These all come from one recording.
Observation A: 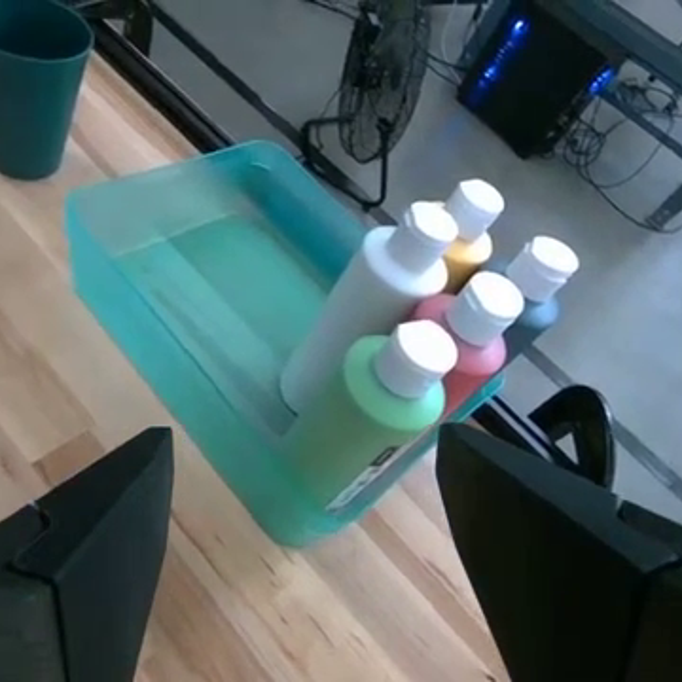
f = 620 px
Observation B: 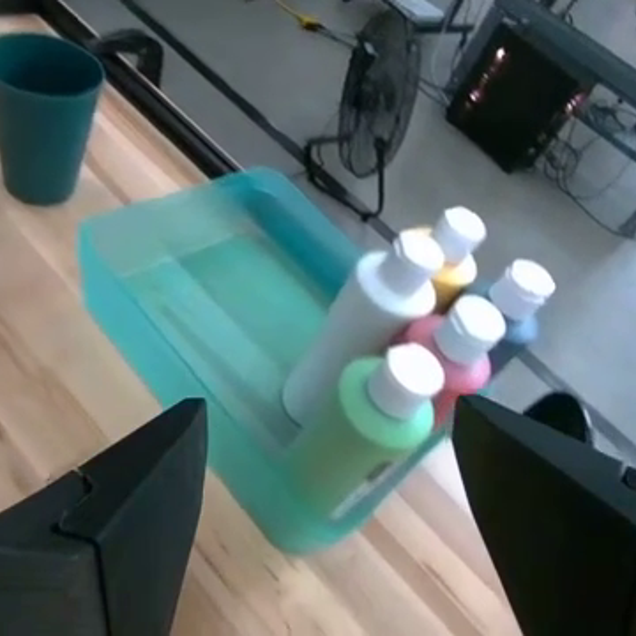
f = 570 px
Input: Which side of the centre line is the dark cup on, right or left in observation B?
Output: left
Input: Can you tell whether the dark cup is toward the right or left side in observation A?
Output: left
